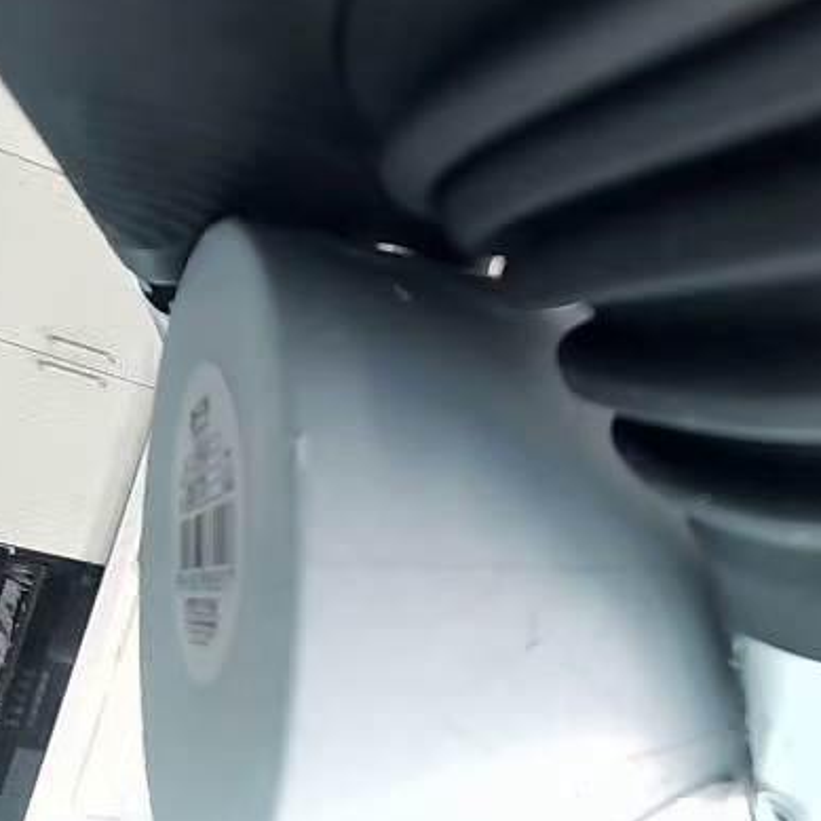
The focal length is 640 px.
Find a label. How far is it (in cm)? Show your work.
Pixel: (205, 440)
Opposite edges: (208, 364), (208, 680)
Apparent size = 680 - 364 = 316 px
Physical size ≈ 4.0 cm
Depth = focal length · physical size / apparent size = 640 · 4.0 / 316 = 8.1 cm
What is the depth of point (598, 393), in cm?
6.8
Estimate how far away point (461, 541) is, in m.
0.067
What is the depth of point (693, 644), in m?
0.075
